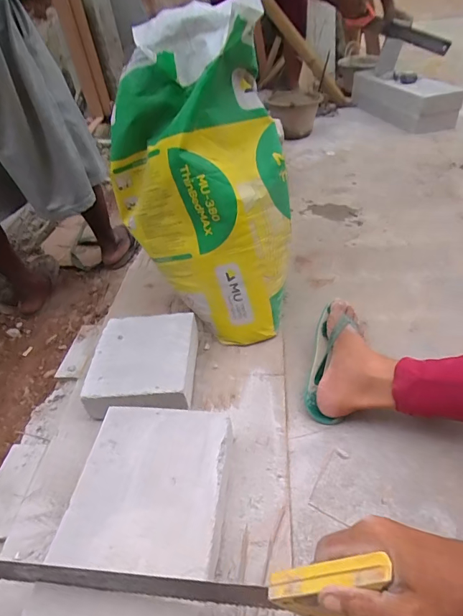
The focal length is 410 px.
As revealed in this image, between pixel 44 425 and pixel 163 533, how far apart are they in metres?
0.352

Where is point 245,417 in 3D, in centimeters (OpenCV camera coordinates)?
(2.2, 18.1, 68.6)

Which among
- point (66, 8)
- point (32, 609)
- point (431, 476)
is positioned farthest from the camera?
point (66, 8)

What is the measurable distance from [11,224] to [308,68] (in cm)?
133.9

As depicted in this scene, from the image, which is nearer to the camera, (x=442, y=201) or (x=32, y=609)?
(x=32, y=609)

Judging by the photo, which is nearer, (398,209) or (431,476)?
(431,476)

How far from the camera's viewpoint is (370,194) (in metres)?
1.256

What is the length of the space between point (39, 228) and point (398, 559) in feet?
4.574

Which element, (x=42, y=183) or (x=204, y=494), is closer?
(x=204, y=494)

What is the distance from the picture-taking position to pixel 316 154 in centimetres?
152.7

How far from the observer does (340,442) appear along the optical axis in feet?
2.127

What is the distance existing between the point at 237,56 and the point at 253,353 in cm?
51.3

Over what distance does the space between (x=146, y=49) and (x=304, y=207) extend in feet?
2.254

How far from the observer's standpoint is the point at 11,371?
106.1cm

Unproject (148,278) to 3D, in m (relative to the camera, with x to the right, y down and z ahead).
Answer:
(-0.203, -0.072, 0.999)

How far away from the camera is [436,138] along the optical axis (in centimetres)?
155.3

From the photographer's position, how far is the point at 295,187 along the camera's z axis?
1290mm

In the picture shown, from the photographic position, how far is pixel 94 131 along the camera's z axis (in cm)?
173.3

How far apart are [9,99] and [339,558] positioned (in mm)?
918

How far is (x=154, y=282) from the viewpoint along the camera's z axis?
38.89 inches

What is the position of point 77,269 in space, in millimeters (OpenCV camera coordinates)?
(-463, -115, 1233)

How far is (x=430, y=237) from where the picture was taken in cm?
107.7

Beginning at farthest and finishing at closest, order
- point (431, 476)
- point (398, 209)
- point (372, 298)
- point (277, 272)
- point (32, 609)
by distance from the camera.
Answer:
1. point (398, 209)
2. point (372, 298)
3. point (277, 272)
4. point (431, 476)
5. point (32, 609)
